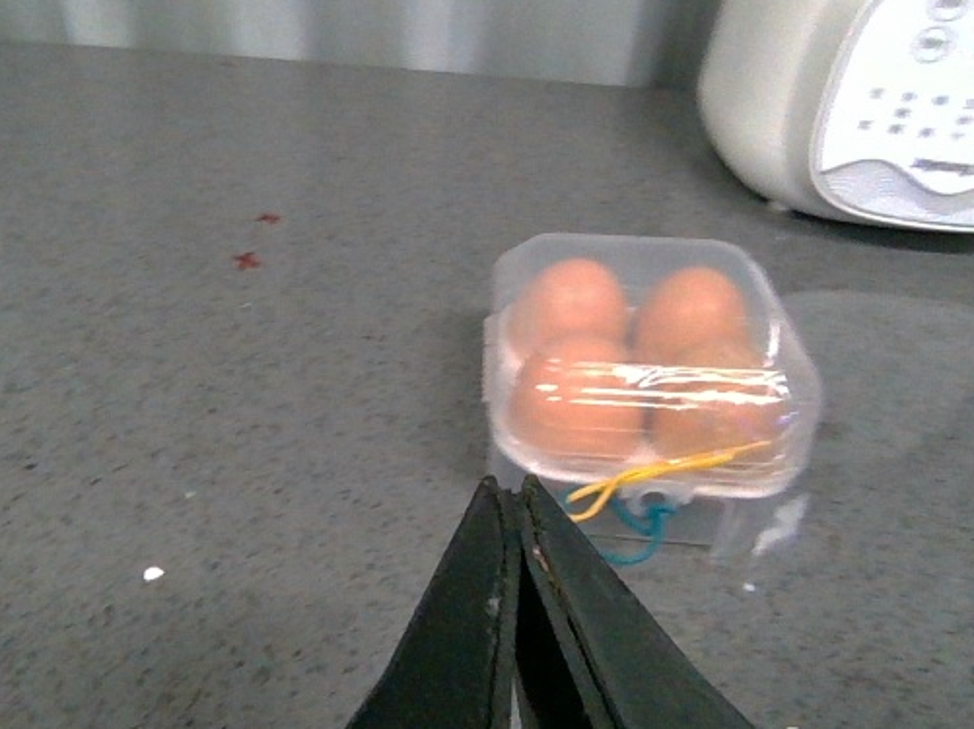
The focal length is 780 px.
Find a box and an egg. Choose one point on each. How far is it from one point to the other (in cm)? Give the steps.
Box: pixel (648, 360), depth ≈ 23.8 cm
Egg: pixel (574, 407), depth ≈ 23.0 cm
Gap across the image ≈ 2.8 cm
Depth gap = 23.8 - 23.0 = 0.8 cm
Total distance = √(gap across the image² + depth gap²) = √(2.8² + 0.8²) = 2.9 cm
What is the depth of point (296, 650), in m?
0.215
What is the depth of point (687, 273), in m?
0.281
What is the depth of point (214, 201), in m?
0.439
